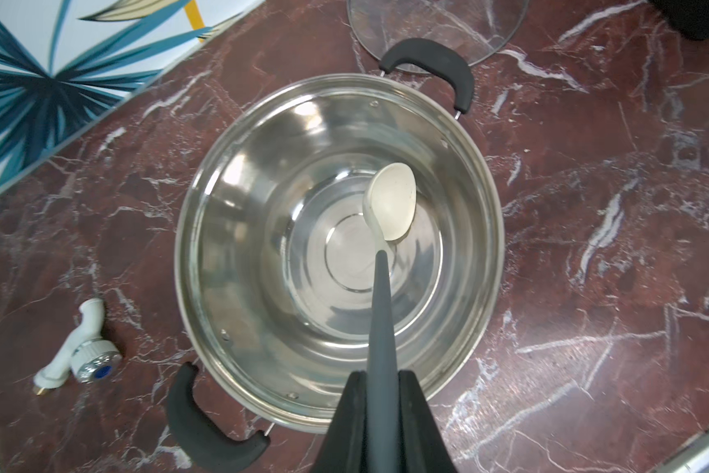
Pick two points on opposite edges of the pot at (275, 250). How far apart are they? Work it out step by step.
Real span ≈ 25.7 cm
Opposite edges: (177, 295), (497, 194)
Span in the image = √((497 - 177)² + (295 - 194)²) = 336 px
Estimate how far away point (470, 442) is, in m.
0.278
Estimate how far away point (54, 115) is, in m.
0.413
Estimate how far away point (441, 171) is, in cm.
26.3
